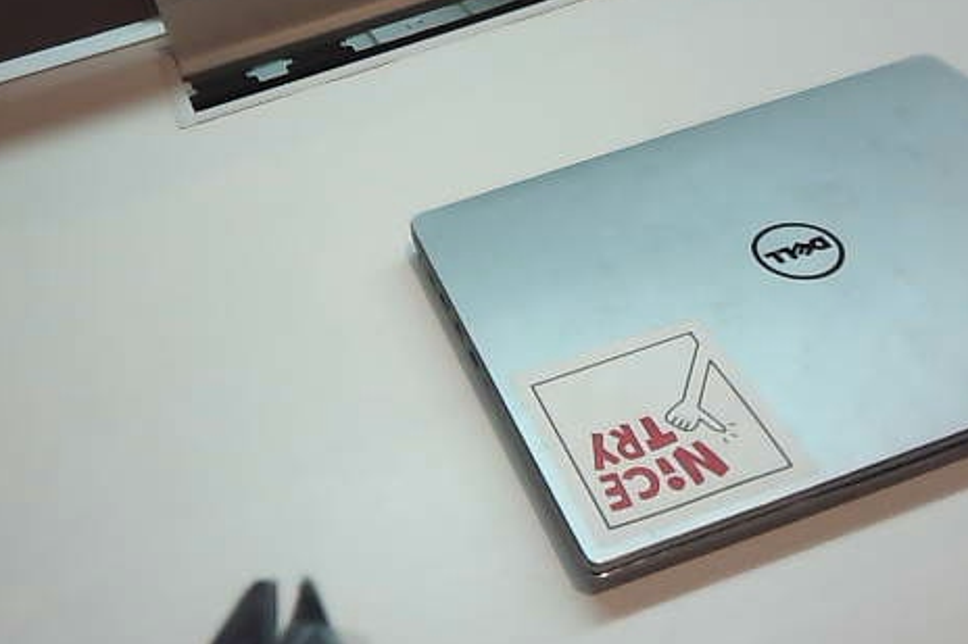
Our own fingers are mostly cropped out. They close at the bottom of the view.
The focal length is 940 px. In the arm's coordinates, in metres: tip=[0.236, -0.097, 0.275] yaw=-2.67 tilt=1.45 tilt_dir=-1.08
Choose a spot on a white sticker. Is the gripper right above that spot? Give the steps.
White sticker: pixel (662, 432)
Where the gripper would land: below the picture
Gap right in the picture ~ 0.082 m
Gap up in the picture ~ 0.214 m
Picture right, in the arm's axes = (cos(yaw), sin(yaw)) = (cos(-2.67), sin(-2.67)) = (-0.891, -0.454)
Picture up, in the arm's axes = (-sin(yaw), cos(yaw)) = (0.454, -0.891)
Move = gap right * picture right + gap up * picture up = 0.082 * (-0.891, -0.454) + 0.214 * (0.454, -0.891) = (0.024, -0.228) m
New position = tip + move = (0.236, -0.097) + (0.024, -0.228) = (0.260, -0.325) m
Length of the move = sqrt(0.024**2 + (-0.228)**2) = 0.229 m
Lined up (within 0.02 m)? 0.229 >= 0.02, so no
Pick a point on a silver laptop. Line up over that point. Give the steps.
Silver laptop: pixel (741, 319)
Where the gripper would land: below the picture
Gap right in the picture ~ 0.130 m
Gap up in the picture ~ 0.270 m
Picture right, in the arm's axes = (cos(yaw), sin(yaw)) = (cos(-2.67), sin(-2.67)) = (-0.891, -0.454)
Picture up, in the arm's axes = (-sin(yaw), cos(yaw)) = (0.454, -0.891)
Move = gap right * picture right + gap up * picture up = 0.130 * (-0.891, -0.454) + 0.270 * (0.454, -0.891) = (0.007, -0.300) m
New position = tip + move = (0.236, -0.097) + (0.007, -0.300) = (0.243, -0.397) m
Length of the move = sqrt(0.007**2 + (-0.300)**2) = 0.300 m
Lined up before the move (within 0.02 m)? 0.300 >= 0.02, so no
